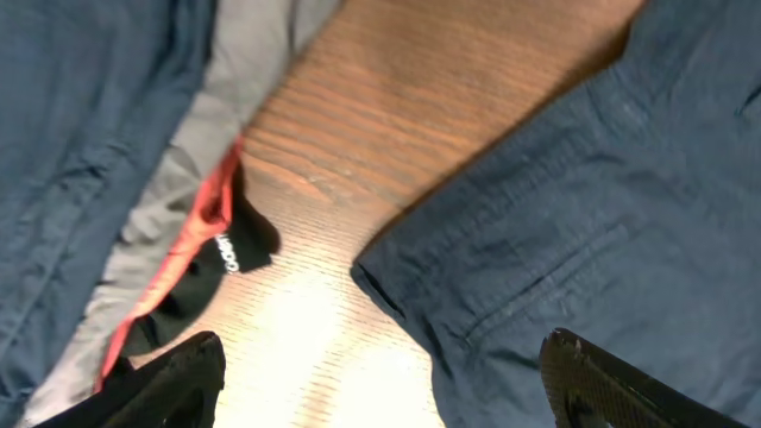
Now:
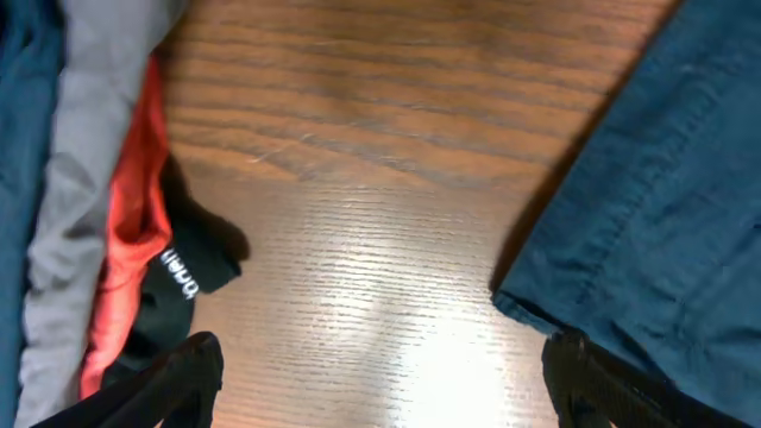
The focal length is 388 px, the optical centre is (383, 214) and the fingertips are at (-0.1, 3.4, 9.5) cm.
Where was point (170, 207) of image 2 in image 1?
[234, 203]
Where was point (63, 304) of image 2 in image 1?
[143, 257]
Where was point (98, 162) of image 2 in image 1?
[206, 159]
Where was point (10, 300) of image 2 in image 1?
[105, 245]
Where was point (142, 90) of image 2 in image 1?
[251, 119]
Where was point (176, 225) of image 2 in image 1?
[235, 217]
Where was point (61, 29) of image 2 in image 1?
[205, 64]
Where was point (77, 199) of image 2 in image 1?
[183, 182]
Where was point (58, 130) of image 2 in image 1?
[181, 130]
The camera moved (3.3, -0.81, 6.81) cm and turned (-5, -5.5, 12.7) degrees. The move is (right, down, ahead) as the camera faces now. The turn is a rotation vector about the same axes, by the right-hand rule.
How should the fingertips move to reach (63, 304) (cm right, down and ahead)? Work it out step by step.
Match in image 1: (143, 257)
Lens distortion: small
Corrected for the turn = (143, 257) rotated by (5, 5.5, -12.7) degrees = (204, 266)
Disparity in x = 204 - 63 = 141 px
Pixels from centre = 204 - 383 = -179 px
Depth = (focal length * move right - pixels from centre * move ahead) / disparity = (388 * 3.3 - (-179) * 6.81) / 141 = (1280.4 - (-1218.99)) / 141 = 2499.39 / 141 = 17.7 cm
Right of the camera: about -14.8 cm
Down from the camera: about 4.2 cm
Offset = (right, down, depth) - fingertips = (-14.8, 4.2, 17.7) - (-0.1, 3.4, 9.5) = (-14.7, 0.8, 8.2) cm
Would closing now pinch that exact spot? no
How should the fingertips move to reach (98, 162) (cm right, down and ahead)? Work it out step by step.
Match in image 1: (206, 159)
Lens distortion: small
Corrected for the turn = (206, 159) rotated by (5, 5.5, -12.7) degrees = (236, 162)
Disparity in x = 236 - 98 = 138 px
Pixels from centre = 236 - 383 = -147 px
Depth = (focal length * move right - pixels from centre * move ahead) / disparity = (388 * 3.3 - (-147) * 6.81) / 138 = (1280.4 - (-1001.07)) / 138 = 2281.47 / 138 = 16.5 cm
Right of the camera: about -12.3 cm
Down from the camera: about -2.3 cm
Offset = (right, down, depth) - fingertips = (-12.3, -2.3, 16.5) - (-0.1, 3.4, 9.5) = (-12.2, -5.7, 7.0) cm
Would closing now pinch that exact spot? no
